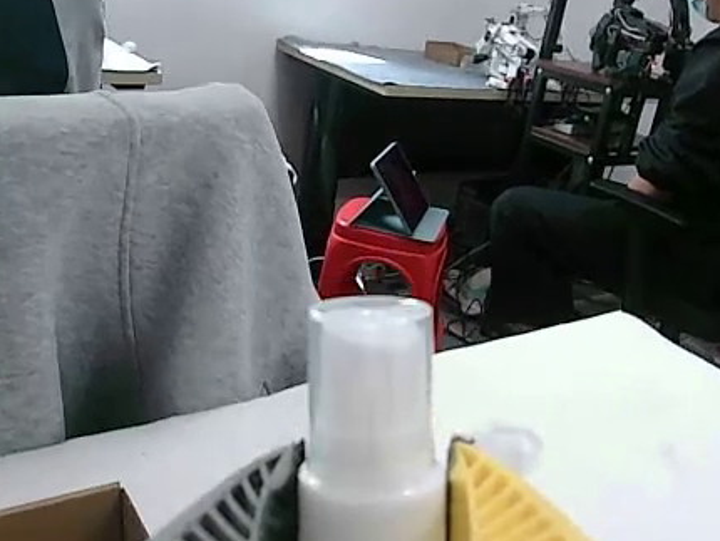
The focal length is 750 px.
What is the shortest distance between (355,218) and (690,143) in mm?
721

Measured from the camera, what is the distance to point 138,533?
1.106 ft

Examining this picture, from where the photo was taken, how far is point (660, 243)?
1.441 meters

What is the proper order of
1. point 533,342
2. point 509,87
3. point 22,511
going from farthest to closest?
point 509,87 > point 533,342 > point 22,511

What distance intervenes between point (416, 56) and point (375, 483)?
2645 millimetres

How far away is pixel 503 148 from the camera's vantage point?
8.088ft

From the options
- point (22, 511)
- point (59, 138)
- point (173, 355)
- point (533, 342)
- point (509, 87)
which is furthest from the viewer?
point (509, 87)

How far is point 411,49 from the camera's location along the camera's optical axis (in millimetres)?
2801

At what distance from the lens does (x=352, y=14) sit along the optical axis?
8.770ft

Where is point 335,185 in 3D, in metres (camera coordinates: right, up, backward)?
(-0.075, 0.265, -2.372)

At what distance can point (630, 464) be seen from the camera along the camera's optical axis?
485 millimetres

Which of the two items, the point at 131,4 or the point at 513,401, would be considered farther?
the point at 131,4

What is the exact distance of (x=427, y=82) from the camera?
2178 millimetres

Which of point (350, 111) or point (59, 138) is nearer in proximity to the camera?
point (59, 138)

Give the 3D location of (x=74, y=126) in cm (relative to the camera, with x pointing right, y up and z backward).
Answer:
(-14.8, 7.4, -40.3)

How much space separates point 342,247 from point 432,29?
4.797 feet

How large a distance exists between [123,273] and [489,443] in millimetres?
257

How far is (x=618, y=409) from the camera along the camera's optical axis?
1.795ft

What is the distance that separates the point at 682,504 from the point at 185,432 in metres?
0.311

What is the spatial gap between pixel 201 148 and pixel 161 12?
2119 mm

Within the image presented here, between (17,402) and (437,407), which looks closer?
(17,402)

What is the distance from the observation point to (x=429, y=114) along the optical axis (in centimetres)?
235.6

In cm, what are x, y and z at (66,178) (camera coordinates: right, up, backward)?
(-15.4, 4.8, -40.6)
